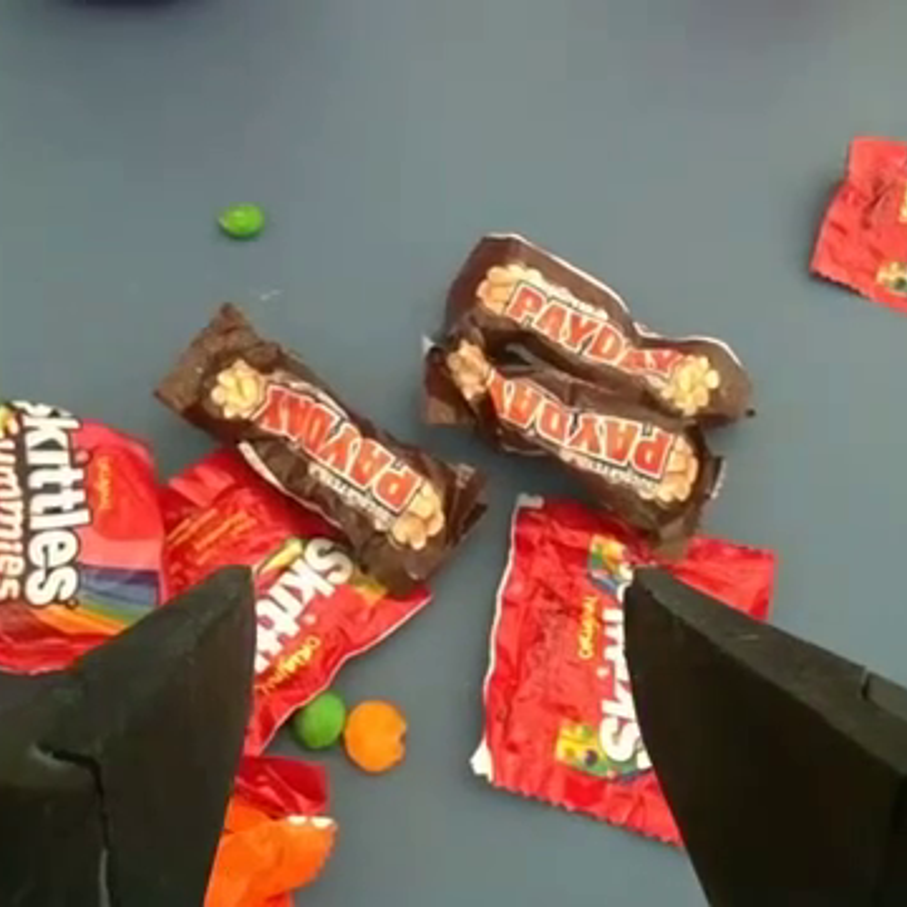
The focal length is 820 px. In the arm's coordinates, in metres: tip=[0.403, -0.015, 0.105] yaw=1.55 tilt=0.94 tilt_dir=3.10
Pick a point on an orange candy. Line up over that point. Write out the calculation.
Orange candy: pixel (374, 731)
Where the gripper would land: (397, 773)
Gap right in the picture ≈ -0.006 m
Gap up in the picture ≈ 0.009 m
Picture right, in the arm's axes = (cos(yaw), sin(yaw)) = (cos(1.55), sin(1.55)) = (0.021, 1.000)
Picture up, in the arm's axes = (-sin(yaw), cos(yaw)) = (-1.000, 0.021)
Move = gap right · picture right + gap up · picture up = -0.006 · (0.021, 1.000) + 0.009 · (-1.000, 0.021) = (-0.009, -0.006) m
New position = tip + move = (0.403, -0.015) + (-0.009, -0.006) = (0.394, -0.021) m
Length of the move = √((-0.009)² + (-0.006)²) = 0.011 m
Lined up before moving (within 0.02 m)? 0.011 < 0.02, so yes
